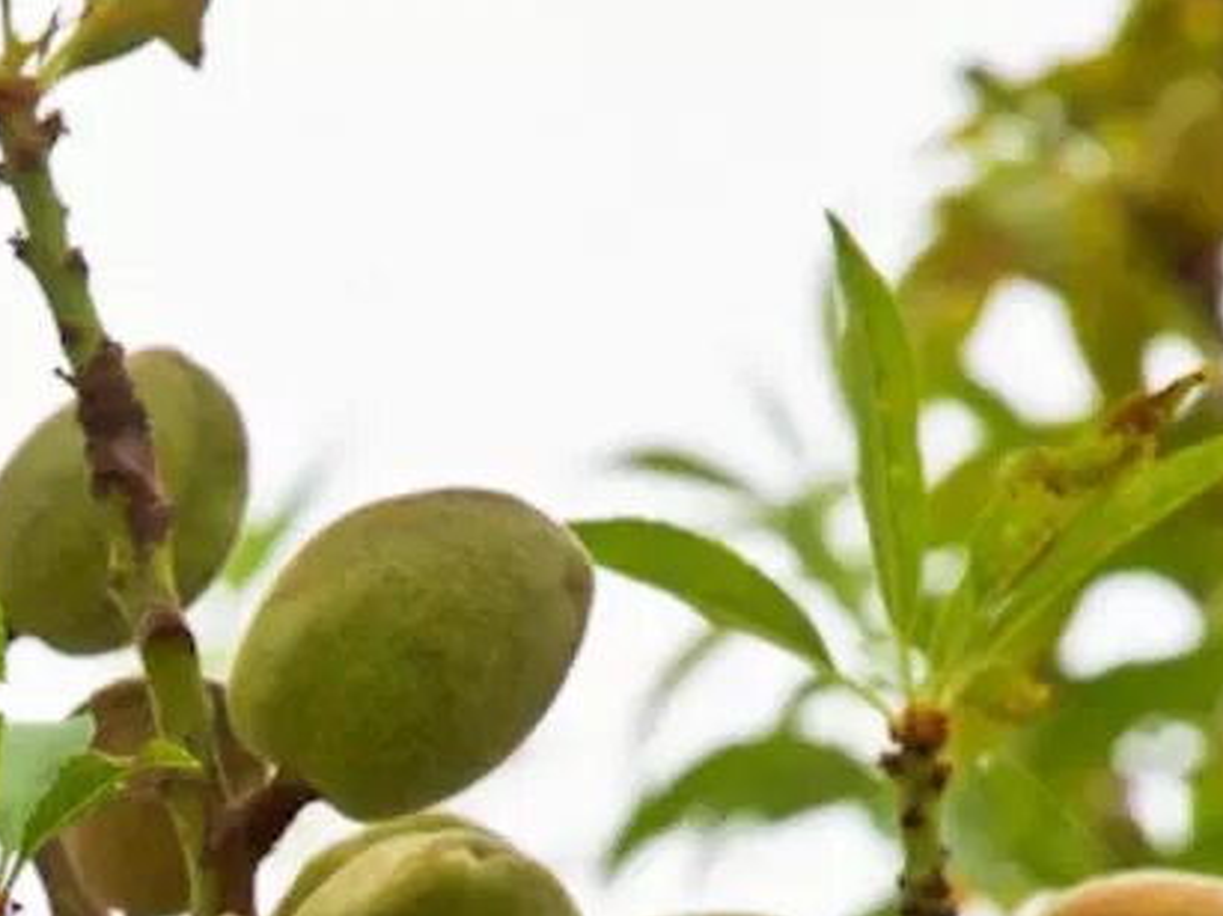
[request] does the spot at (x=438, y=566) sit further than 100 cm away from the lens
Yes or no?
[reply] no
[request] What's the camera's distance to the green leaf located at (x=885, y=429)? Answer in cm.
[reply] 60.6 cm
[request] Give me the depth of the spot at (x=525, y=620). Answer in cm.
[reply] 54.6 cm
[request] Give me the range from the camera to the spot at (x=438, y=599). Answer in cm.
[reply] 54.3 cm
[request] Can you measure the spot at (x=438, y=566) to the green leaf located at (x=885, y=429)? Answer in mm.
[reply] 82 mm
